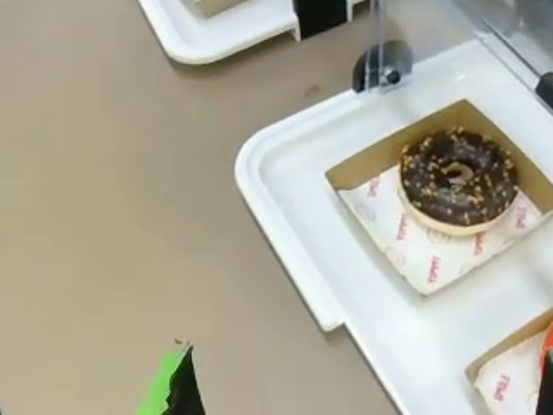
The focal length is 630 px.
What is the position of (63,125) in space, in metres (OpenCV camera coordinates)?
(-0.211, -0.079, 0.588)

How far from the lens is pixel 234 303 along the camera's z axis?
470mm

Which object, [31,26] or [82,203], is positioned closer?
[82,203]

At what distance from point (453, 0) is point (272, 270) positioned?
0.241m

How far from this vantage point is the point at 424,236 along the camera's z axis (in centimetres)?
47.4

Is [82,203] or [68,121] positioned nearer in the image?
[82,203]

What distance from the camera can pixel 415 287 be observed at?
45.1 cm

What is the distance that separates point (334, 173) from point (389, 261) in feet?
0.267

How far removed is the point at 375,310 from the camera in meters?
0.446

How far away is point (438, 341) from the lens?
42.8cm

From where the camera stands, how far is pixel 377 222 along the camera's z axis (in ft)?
1.591

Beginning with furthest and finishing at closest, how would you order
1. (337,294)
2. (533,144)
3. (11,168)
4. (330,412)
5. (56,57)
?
(56,57) > (11,168) > (533,144) > (337,294) > (330,412)

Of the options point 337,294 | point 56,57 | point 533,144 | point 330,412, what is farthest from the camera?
point 56,57

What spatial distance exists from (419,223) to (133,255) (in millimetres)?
230

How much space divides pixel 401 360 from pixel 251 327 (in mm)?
113

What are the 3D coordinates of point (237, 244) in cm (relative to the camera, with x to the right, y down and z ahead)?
(-3.1, 2.9, 49.6)

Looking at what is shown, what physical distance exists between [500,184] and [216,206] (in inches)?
9.01

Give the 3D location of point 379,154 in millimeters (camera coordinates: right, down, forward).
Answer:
(82, -42, 496)

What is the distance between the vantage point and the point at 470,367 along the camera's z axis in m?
0.395

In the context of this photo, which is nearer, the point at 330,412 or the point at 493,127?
the point at 330,412

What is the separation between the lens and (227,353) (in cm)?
45.0

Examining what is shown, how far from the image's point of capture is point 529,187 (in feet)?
1.526

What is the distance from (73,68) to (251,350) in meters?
0.366
